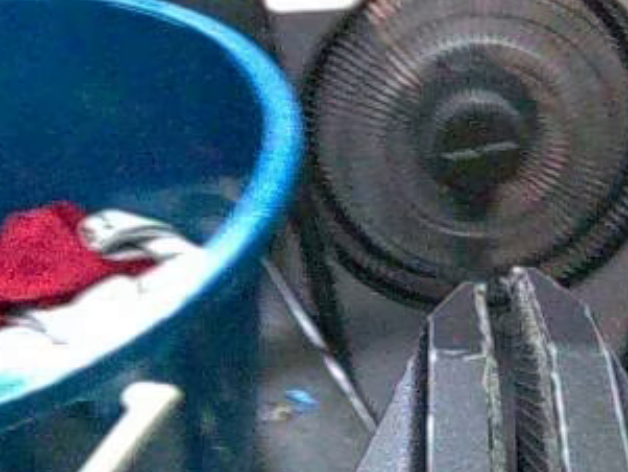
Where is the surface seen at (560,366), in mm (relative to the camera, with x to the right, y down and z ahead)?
(24, 13, 81)

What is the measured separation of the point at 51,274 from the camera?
1.663 ft

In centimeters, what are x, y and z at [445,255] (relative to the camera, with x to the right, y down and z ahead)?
(11.8, 1.8, 75.7)

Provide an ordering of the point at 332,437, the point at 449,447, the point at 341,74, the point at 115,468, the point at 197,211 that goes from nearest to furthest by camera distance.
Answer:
the point at 449,447
the point at 115,468
the point at 197,211
the point at 332,437
the point at 341,74

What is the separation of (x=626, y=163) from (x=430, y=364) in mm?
687

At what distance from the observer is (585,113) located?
28.36 inches

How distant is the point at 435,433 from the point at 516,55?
67.1cm

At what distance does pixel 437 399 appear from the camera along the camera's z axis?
0.267ft

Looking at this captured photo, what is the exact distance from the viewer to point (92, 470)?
291 mm

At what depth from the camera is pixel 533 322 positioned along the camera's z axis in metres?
0.089

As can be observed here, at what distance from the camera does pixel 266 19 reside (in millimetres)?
629

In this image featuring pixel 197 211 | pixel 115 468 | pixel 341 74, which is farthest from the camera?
pixel 341 74

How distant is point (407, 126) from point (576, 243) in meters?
0.189

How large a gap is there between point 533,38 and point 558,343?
0.662 m

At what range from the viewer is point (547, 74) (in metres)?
0.712

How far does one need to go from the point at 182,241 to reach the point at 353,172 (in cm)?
24.6

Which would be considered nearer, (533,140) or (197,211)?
(197,211)

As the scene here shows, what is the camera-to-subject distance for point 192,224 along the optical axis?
0.513 m

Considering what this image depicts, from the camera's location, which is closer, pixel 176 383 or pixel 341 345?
pixel 176 383

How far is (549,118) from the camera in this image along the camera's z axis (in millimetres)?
725

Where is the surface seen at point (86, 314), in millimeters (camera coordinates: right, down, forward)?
(-127, 44, 490)

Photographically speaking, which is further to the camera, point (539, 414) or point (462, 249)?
point (462, 249)

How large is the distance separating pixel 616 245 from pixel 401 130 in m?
0.219
